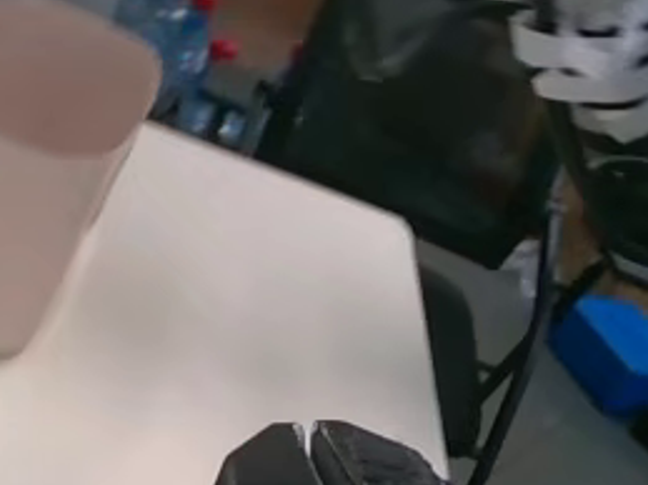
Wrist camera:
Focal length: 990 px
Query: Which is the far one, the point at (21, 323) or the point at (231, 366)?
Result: The point at (231, 366).
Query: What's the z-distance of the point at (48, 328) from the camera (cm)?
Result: Around 41.2 cm.
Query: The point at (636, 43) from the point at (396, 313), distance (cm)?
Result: Around 24.6 cm.
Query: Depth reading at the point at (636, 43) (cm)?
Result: Around 35.6 cm.
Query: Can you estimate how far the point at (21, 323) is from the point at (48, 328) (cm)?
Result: Around 4.3 cm.
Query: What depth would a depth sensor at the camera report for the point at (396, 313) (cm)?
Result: Around 56.7 cm.
